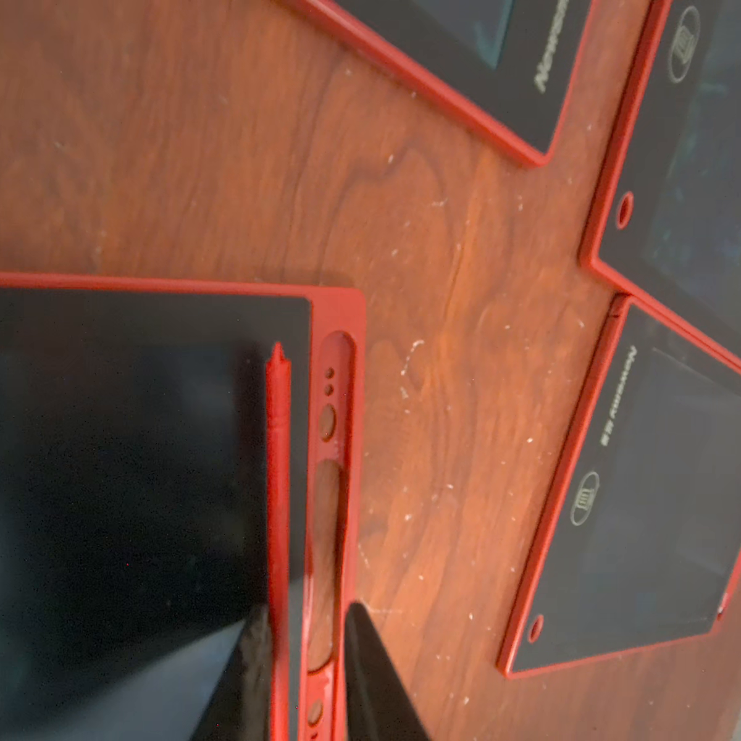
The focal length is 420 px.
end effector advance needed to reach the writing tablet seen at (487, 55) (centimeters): 6
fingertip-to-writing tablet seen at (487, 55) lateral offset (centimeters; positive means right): +4
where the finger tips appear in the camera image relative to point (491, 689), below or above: above
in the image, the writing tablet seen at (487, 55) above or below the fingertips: above
